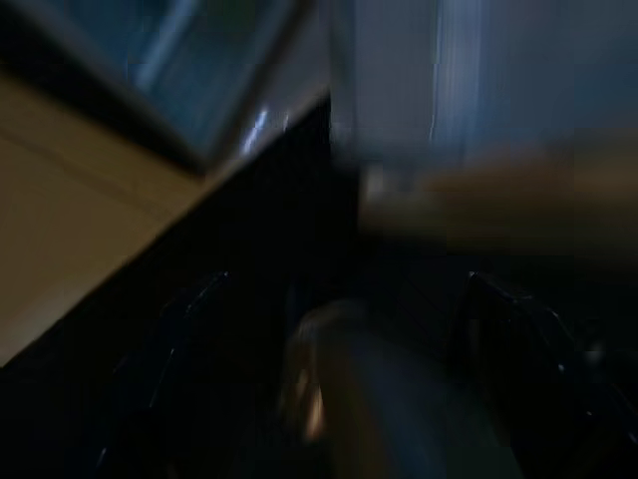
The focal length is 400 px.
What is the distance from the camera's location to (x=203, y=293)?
87 millimetres

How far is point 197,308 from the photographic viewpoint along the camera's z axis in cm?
8.3

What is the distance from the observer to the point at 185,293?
8.6cm

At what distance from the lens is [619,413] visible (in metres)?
0.06

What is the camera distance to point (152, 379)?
66 mm

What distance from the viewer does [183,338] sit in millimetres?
75

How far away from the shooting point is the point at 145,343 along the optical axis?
74mm

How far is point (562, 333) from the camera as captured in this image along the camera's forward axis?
7.4 centimetres

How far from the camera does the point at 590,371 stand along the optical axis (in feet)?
0.22
